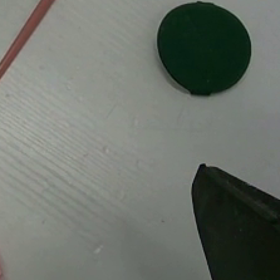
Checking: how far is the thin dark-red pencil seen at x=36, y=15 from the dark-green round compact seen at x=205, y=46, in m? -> 0.093 m
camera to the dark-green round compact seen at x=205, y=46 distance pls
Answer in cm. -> 27.5 cm
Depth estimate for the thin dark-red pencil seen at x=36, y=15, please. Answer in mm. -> 267 mm
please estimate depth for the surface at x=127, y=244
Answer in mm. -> 256 mm
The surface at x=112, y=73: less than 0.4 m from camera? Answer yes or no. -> Yes
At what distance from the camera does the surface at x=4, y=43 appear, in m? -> 0.263 m
